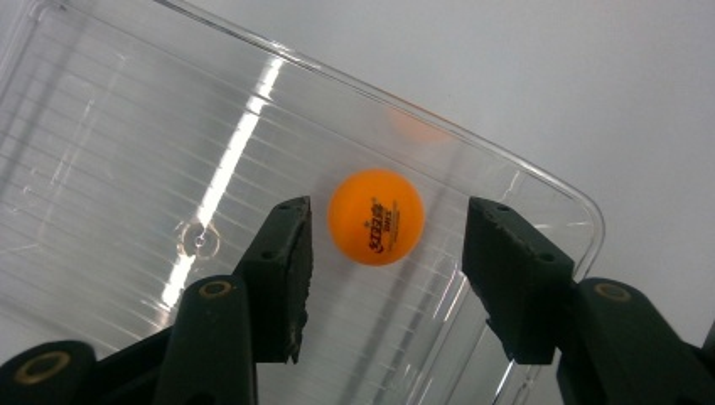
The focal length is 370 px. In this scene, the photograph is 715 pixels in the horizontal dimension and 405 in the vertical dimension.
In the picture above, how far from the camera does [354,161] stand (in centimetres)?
18.4

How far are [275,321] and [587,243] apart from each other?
17.5cm

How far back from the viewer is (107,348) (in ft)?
0.612

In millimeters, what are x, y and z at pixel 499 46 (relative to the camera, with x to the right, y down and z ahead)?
(71, -78, 182)

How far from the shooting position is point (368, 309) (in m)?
0.183

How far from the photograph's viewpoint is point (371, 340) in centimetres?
18.4

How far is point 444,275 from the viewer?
0.183 metres

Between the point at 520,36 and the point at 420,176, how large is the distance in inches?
3.38

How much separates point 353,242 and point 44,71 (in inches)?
7.24

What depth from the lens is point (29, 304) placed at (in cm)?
18.8

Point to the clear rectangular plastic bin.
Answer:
(127,152)

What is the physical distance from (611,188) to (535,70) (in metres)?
0.070

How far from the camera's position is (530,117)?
18.3cm

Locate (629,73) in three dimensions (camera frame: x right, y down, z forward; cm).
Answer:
(13.6, -6.5, 18.1)

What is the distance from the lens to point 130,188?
0.608ft
